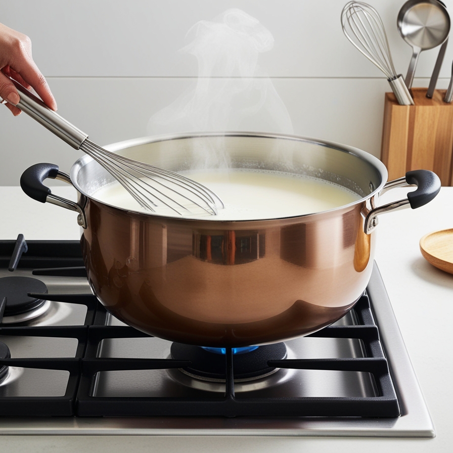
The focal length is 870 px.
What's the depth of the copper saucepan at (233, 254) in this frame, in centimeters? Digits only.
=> 65.7
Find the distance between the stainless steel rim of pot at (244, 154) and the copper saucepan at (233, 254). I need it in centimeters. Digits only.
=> 27.8
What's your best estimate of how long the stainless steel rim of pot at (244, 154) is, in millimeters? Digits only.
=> 310
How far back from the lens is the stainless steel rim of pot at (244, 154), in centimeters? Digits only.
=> 91.8
